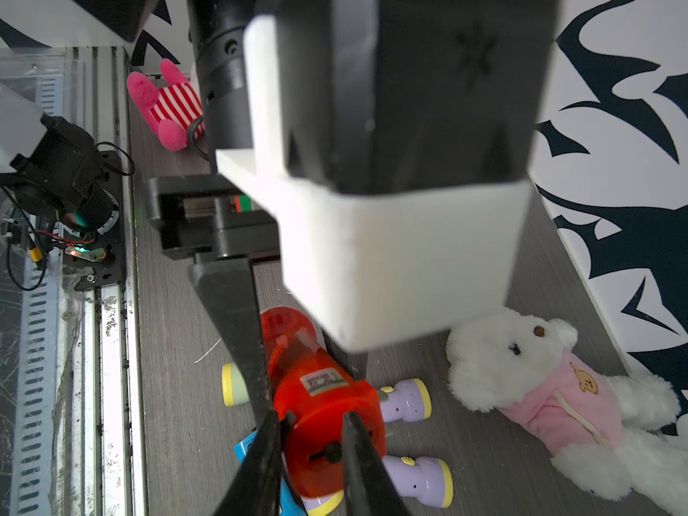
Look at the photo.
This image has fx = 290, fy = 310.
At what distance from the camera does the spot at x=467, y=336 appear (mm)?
About 376 mm
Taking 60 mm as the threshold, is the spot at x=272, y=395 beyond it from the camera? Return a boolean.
True
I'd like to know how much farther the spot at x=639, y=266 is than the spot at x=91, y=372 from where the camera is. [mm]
About 167 mm
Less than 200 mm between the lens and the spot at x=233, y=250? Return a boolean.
True
